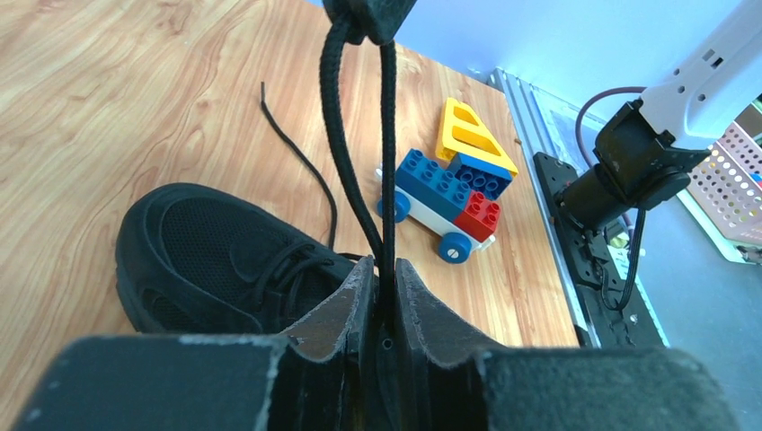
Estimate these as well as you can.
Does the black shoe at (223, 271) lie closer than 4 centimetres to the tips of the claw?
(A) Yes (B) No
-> (B)
